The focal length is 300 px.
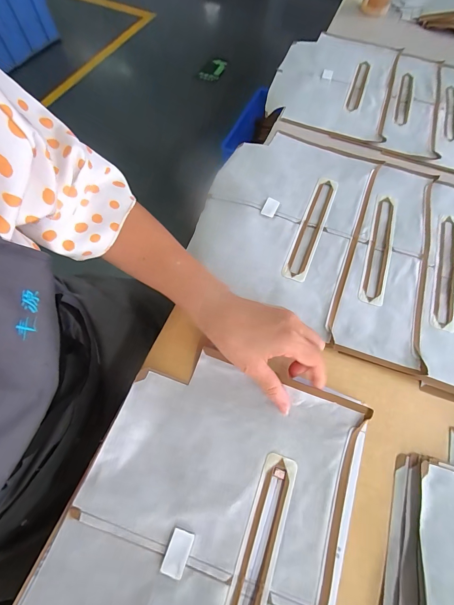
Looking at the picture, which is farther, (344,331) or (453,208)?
(453,208)

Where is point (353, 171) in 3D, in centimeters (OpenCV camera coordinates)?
(20.9, -21.3, 47.3)

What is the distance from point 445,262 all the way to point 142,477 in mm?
459

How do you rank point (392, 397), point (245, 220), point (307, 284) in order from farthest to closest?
point (245, 220) → point (307, 284) → point (392, 397)

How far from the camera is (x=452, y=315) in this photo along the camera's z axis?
0.368m

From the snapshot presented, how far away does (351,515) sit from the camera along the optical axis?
0.924 feet

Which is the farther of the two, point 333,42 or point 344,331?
point 333,42

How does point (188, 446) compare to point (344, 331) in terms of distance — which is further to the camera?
point (344, 331)

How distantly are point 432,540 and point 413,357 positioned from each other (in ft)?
0.573

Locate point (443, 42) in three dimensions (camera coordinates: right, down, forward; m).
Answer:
(0.528, -0.629, 0.685)

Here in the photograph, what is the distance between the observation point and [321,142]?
51.0 centimetres

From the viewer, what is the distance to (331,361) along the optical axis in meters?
0.343

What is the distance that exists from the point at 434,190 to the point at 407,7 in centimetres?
59.3

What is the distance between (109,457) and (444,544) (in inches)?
12.45

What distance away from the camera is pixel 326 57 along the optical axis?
601mm

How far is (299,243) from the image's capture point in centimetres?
41.1

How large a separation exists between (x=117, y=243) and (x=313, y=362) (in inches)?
9.13

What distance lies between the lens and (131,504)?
0.282m

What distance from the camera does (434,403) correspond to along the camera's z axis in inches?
12.89

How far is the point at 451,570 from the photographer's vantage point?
24.8cm

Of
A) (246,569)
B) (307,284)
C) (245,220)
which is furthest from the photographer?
(245,220)

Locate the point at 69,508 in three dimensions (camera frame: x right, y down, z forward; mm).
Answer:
(-138, 184, 278)

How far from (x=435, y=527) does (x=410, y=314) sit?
224 mm
